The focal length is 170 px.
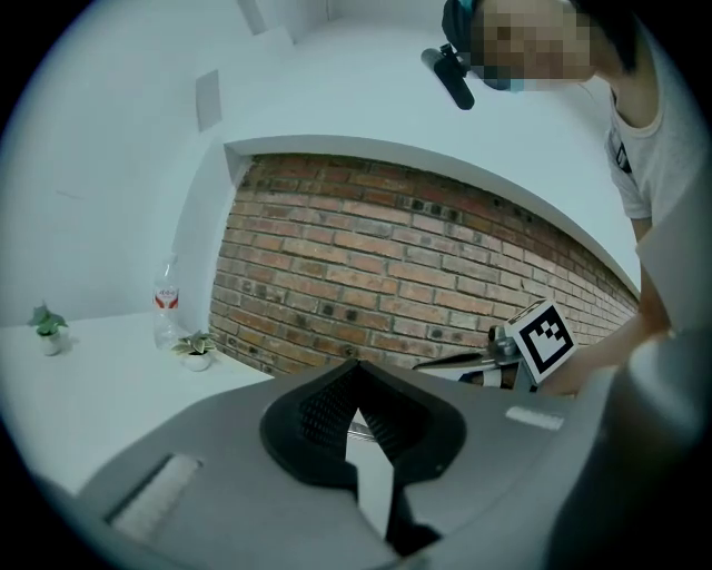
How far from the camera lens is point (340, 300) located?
1.736 ft

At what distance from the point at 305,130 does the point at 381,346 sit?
721 millimetres

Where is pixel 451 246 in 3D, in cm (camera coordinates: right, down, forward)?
(30.9, -12.0, 51.6)

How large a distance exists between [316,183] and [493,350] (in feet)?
2.168

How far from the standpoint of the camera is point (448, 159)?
39.1cm

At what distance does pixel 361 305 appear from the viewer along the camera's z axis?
526 mm

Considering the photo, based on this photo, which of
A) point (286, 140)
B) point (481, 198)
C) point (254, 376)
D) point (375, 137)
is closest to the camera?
point (254, 376)

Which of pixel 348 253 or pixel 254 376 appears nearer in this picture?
pixel 254 376

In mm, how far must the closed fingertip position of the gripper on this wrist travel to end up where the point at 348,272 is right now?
430

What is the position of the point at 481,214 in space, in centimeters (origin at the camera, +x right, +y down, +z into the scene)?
(44.7, -24.9, 51.0)

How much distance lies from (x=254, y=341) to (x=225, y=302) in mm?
193

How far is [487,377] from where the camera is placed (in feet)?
0.462

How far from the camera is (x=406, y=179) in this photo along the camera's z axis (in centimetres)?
52.6

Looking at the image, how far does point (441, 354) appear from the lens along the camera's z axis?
20.02 inches

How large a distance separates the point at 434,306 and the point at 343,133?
60.1 cm

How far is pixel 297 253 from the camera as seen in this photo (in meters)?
0.539

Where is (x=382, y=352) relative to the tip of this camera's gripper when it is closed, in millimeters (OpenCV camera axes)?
(68, 174, 409)

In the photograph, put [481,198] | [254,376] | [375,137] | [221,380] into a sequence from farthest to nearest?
1. [481,198]
2. [375,137]
3. [254,376]
4. [221,380]

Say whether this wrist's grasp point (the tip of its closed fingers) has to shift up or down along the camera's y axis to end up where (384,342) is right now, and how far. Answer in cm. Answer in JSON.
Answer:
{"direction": "down", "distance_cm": 14.0}

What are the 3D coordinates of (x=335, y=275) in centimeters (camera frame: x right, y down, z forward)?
(-7.5, -2.2, 53.1)

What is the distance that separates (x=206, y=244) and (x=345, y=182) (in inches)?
22.29

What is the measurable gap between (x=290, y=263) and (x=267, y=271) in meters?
0.093

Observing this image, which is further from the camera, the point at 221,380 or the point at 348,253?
the point at 348,253

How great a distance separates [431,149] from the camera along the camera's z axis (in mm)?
378

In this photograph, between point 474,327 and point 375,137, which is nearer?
point 375,137

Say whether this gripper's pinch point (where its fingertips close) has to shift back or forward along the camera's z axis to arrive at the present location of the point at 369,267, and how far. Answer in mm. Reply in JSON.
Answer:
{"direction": "forward", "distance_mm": 417}

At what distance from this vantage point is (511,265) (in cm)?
50.1
